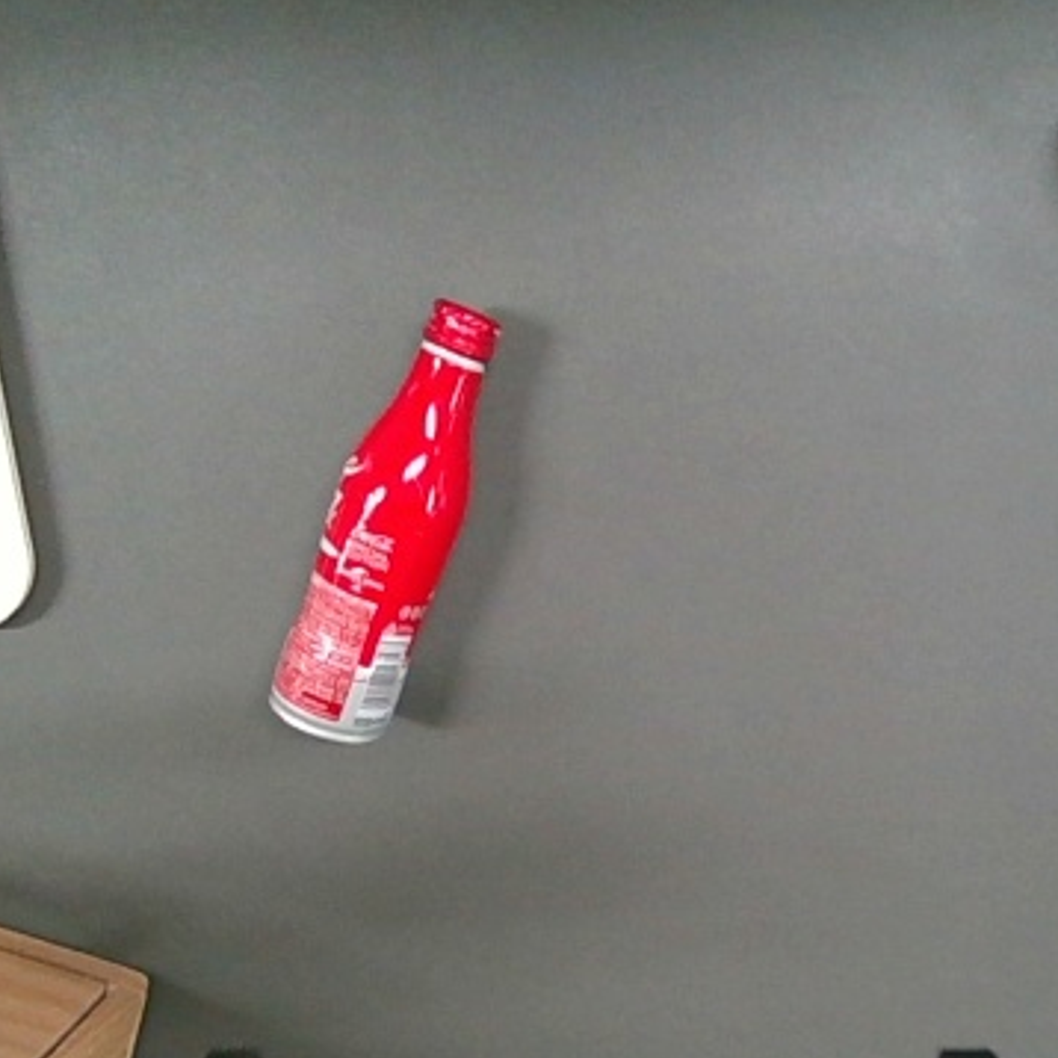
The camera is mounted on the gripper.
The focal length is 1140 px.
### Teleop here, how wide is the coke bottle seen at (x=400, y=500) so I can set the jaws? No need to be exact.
Around 5 cm, I'd say.

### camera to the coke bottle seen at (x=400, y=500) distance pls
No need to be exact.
The depth is 46 cm.

